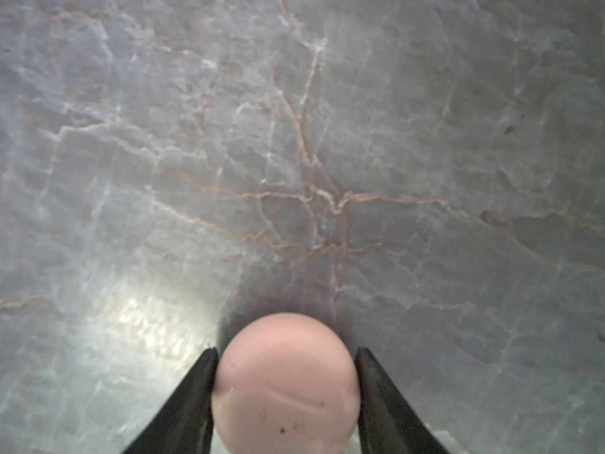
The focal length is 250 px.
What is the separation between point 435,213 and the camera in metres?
0.100

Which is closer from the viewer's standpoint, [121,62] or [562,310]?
[121,62]

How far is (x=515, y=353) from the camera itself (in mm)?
110

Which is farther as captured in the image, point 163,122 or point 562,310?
point 562,310

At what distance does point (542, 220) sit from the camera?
0.104 metres

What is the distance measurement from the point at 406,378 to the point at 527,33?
0.128 meters

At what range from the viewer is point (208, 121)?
0.090 m

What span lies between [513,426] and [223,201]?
14.5 cm

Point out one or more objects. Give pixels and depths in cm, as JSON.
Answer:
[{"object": "pale pink round charging case", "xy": [284, 392], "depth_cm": 8.0}]

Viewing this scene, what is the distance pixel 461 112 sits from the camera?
9.7 centimetres

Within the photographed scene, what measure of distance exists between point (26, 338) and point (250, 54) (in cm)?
13.4

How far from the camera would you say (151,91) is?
0.286 feet

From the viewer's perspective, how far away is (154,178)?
0.298ft

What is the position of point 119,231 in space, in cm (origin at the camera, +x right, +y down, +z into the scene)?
(-7.0, 0.2, 9.2)

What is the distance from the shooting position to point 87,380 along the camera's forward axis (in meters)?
0.098

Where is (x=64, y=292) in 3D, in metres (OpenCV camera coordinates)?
(-0.093, 0.024, 0.093)

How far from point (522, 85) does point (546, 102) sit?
0.036 feet
